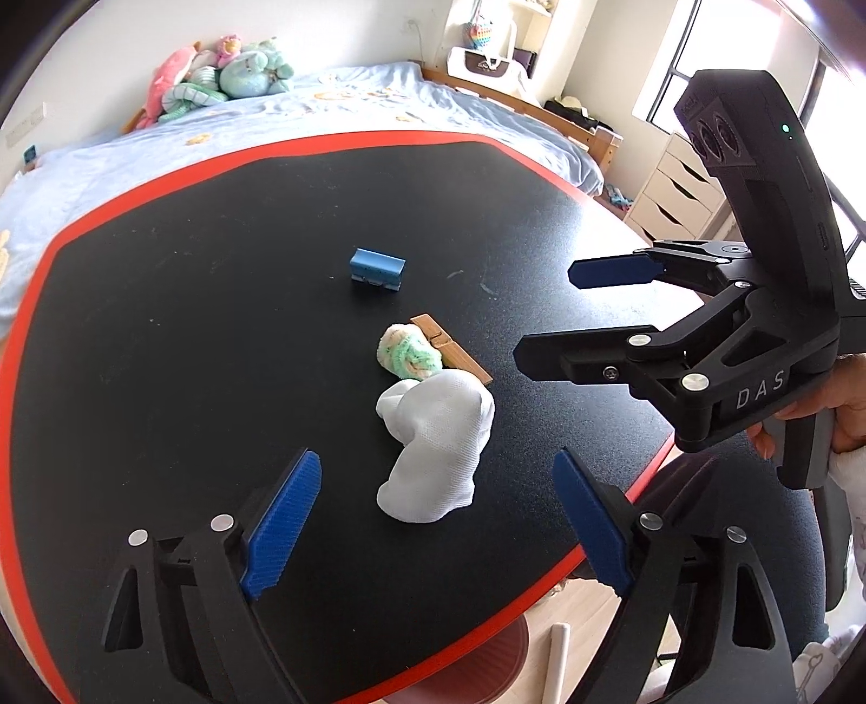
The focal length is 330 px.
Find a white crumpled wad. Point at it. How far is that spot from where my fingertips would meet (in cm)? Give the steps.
Where the fingertips would meet: pixel (436, 453), depth: about 13.1 cm
White crumpled wad: pixel (433, 450), depth: about 10.8 cm
Forward = object depth - fingertip depth = 10.8 - 13.1 = -2.3 cm
Right of the fingertips: about -0.1 cm
Down from the fingertips: about -0.7 cm
Total distance = sqrt(forward^2 + right^2 + down^2) = sqrt((-2.3)^2 + (-0.1)^2 + (-0.7)^2) = 2.4 cm
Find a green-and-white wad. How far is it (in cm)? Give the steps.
Position in the image: (409, 352)
Edges: (389, 370), (426, 338)
Size in pixels = sqrt((426 - 389)^2 + (370 - 338)^2) = 49 px
Physical size: about 2.5 cm
Depth = focal length * physical size / size in pixels = 330 * 2.5 / 49 = 16.8 cm
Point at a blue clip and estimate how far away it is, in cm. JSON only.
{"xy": [376, 268], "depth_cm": 18.8}
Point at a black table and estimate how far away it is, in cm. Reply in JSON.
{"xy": [163, 325], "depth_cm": 15.5}
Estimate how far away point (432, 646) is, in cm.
10.0
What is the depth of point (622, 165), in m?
1.571
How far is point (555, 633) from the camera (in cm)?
44.7
